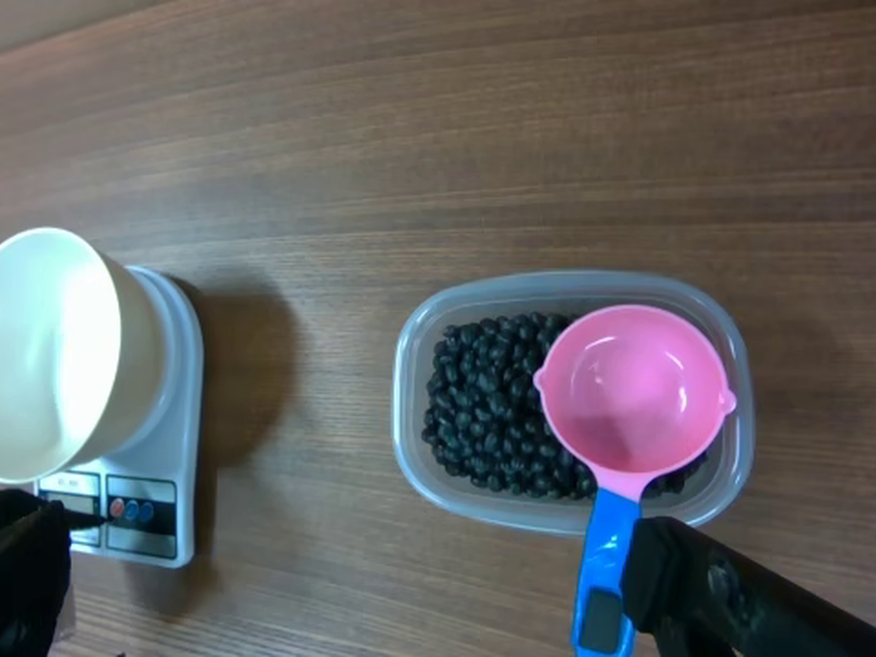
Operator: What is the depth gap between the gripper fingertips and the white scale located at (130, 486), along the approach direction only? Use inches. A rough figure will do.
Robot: 11 inches
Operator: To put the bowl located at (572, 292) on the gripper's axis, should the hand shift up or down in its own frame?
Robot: down
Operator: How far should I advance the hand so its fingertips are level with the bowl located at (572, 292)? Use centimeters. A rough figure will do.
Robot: 20 centimeters
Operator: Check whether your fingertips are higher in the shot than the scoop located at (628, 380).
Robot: nope
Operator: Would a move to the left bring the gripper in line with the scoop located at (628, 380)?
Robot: nope
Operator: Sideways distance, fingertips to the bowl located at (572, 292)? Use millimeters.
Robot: 103 millimeters right
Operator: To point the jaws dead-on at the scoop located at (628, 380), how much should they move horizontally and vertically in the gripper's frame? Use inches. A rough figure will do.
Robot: 5 inches right / 3 inches down
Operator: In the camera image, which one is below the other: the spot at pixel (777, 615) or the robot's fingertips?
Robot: the spot at pixel (777, 615)
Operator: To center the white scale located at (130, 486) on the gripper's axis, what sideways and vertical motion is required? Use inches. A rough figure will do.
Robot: 7 inches left / 8 inches down
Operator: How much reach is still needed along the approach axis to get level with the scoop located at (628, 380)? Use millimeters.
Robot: 172 millimeters
